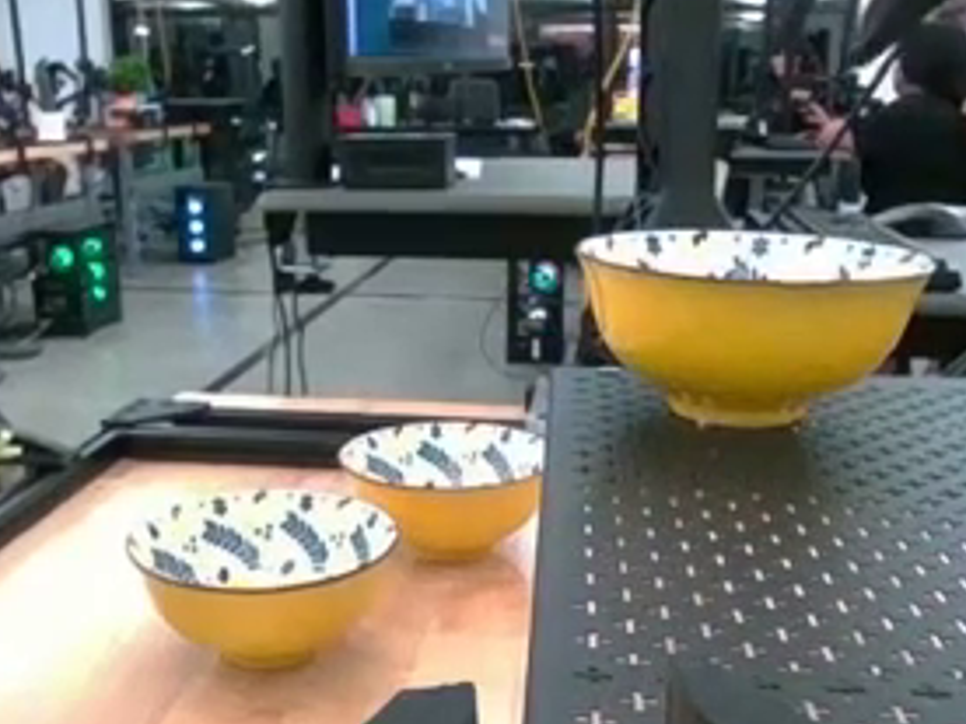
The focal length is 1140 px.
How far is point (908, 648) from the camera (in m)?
0.242
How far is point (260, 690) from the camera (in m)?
0.488
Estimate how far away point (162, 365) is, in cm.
348.9
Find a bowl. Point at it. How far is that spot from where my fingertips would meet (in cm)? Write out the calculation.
Where the fingertips would meet: pixel (559, 699), depth ~ 11.0 cm
Bowl: pixel (285, 547), depth ~ 55.1 cm
Forward = object depth - fingertip depth = 55.1 - 11.0 = 44.1 cm
Right of the fingertips ~ -9.2 cm
Down from the fingertips ~ 0.3 cm
Total distance = sqrt(forward**2 + right**2 + down**2) = sqrt(44.1**2 + (-9.2)**2 + 0.3**2) = 45.1 cm
